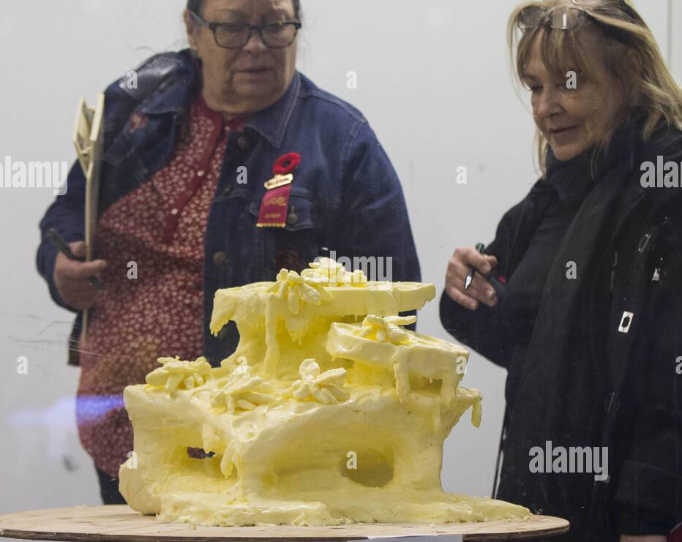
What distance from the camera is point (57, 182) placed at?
2646mm

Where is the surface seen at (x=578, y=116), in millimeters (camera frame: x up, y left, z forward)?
(341, -525, 2608)

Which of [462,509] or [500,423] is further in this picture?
[500,423]

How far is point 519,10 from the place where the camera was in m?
2.63

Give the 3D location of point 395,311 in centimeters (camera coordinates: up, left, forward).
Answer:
(-8, -11, 233)

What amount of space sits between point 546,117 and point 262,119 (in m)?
0.63

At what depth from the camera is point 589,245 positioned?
2.56 meters

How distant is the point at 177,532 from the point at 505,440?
2.92 feet

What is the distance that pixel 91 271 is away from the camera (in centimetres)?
263

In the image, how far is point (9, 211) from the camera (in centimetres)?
263

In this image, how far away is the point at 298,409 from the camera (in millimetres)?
2147

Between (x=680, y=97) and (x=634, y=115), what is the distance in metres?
0.11

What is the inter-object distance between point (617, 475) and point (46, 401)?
1.25 m

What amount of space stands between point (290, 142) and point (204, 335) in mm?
470

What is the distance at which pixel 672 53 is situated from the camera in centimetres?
262

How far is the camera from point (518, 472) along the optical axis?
255 cm

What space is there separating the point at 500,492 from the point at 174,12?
1288mm

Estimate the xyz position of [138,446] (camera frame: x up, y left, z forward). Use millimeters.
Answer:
(-346, 399, 2317)

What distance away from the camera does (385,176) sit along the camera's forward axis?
104 inches

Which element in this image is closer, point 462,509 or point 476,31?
point 462,509

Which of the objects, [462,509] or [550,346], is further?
[550,346]
